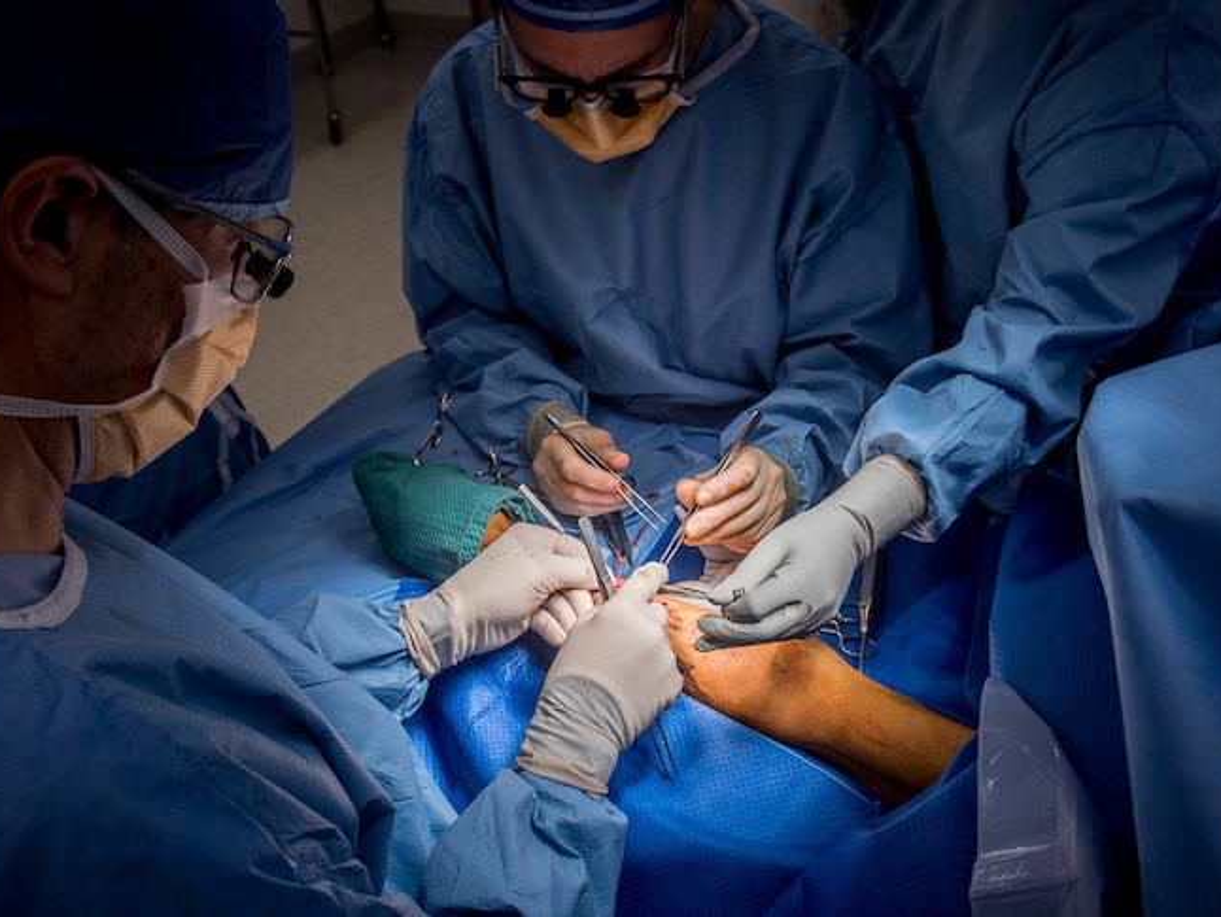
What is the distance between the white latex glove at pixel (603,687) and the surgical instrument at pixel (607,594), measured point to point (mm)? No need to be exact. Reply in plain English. Measured in 3D, the distance from the white latex glove at pixel (603,687) to the surgical instrument at pixel (607,594) is 121 mm.
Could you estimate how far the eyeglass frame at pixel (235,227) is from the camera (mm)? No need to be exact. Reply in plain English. Measured from the camera, the eyeglass frame at pixel (235,227) is 762 mm away.
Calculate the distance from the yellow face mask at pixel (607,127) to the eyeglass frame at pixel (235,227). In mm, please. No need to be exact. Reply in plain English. A straight line from the yellow face mask at pixel (607,127) to the eyeglass frame at pixel (235,227) would be 420 mm long.
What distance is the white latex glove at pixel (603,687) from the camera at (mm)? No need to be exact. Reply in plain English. In this image, the depth of the white latex glove at pixel (603,687) is roughly 921 mm.
